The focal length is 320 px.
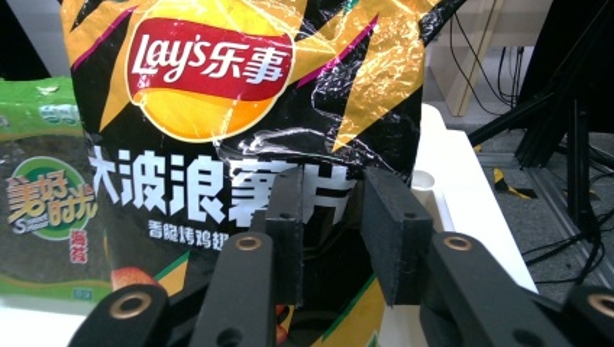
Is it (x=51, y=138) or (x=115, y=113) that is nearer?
(x=115, y=113)

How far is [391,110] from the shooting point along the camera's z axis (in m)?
0.09

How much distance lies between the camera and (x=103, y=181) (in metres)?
0.12

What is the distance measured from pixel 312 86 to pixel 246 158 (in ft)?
0.10

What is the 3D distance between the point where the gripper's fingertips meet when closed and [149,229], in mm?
69

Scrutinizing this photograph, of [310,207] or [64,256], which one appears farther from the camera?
[64,256]

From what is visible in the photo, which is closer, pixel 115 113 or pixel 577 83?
pixel 115 113

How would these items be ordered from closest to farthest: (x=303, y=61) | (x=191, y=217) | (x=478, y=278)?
(x=478, y=278) < (x=303, y=61) < (x=191, y=217)

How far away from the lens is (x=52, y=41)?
1243 millimetres

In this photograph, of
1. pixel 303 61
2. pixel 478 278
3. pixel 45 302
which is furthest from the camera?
pixel 45 302

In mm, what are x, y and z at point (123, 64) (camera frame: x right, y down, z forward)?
(-55, -33, 94)

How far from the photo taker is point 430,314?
0.226 feet

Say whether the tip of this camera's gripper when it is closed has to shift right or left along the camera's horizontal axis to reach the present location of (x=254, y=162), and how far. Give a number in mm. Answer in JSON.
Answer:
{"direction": "left", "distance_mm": 24}

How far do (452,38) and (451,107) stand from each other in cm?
38.4

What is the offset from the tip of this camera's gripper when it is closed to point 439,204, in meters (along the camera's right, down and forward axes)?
(0.059, 0.009, 0.048)

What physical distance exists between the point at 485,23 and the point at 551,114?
1.375 ft

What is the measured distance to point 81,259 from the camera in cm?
18.7

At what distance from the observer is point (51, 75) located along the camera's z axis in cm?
129.8

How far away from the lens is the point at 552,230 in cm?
98.4

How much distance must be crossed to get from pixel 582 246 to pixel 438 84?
1009 millimetres

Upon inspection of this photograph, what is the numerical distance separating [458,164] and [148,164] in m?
0.28

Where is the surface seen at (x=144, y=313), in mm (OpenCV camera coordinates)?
(-27, 24, 53)

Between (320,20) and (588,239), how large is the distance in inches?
48.84

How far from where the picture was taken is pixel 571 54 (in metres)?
0.92

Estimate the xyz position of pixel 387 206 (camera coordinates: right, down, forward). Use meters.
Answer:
(0.020, 0.008, 0.077)

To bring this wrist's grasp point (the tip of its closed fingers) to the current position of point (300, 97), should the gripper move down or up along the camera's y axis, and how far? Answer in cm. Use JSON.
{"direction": "up", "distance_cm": 2.9}

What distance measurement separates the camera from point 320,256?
0.10 meters
